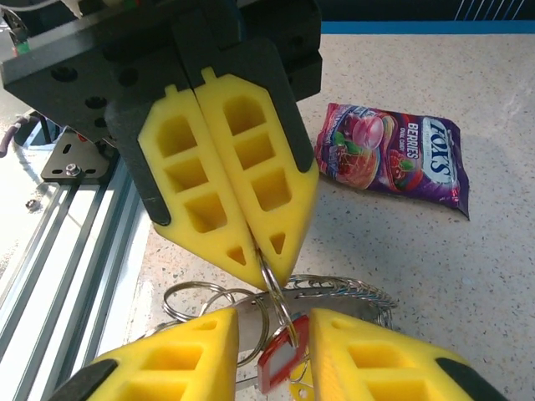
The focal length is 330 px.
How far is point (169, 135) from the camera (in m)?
0.10
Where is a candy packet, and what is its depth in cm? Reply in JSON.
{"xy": [374, 149], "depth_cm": 33.5}
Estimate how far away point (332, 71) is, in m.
0.48
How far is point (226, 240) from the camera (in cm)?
9.5
